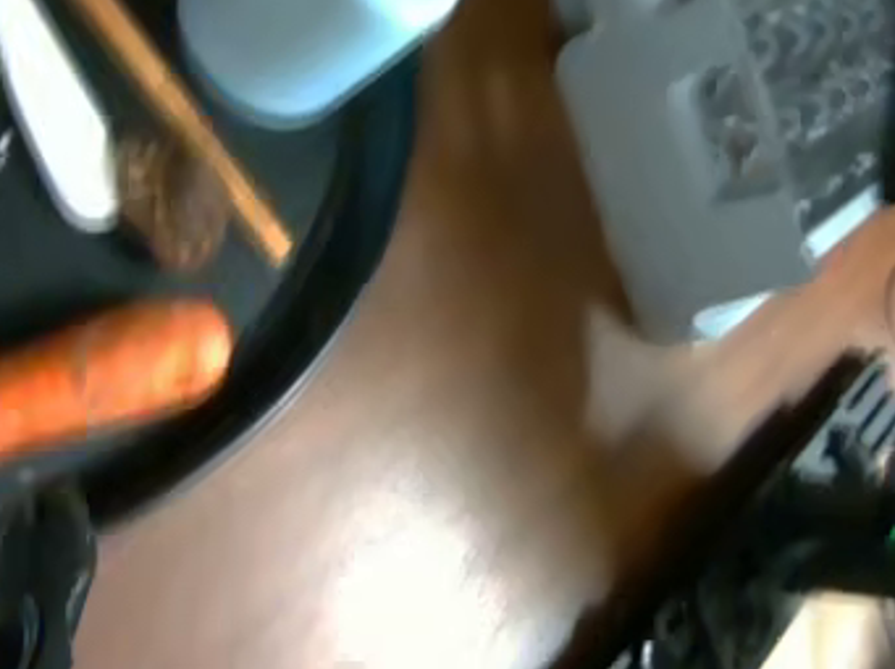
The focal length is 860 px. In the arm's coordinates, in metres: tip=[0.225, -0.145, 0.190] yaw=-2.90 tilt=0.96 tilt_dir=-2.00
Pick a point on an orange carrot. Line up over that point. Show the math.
Orange carrot: pixel (124, 368)
Going straight down, the gripper lands at: (44, 454)
Offset right in the picture: about 0.015 m
Offset up in the picture: about 0.024 m
Picture right, in the arm's axes = (cos(yaw), sin(yaw)) = (cos(-2.90), sin(-2.90)) = (-0.971, -0.239)
Picture up, in the arm's axes = (-sin(yaw), cos(yaw)) = (0.239, -0.971)
Move = offset right * picture right + offset up * picture up = 0.015 * (-0.971, -0.239) + 0.024 * (0.239, -0.971) = (-0.009, -0.027) m
Goal = tip + move = (0.225, -0.145) + (-0.009, -0.027) = (0.216, -0.172) m
Length of the move = sqrt((-0.009)^2 + (-0.027)^2) = 0.028 m
Lined up before moving (within 0.02 m)? 0.028 >= 0.02, so no
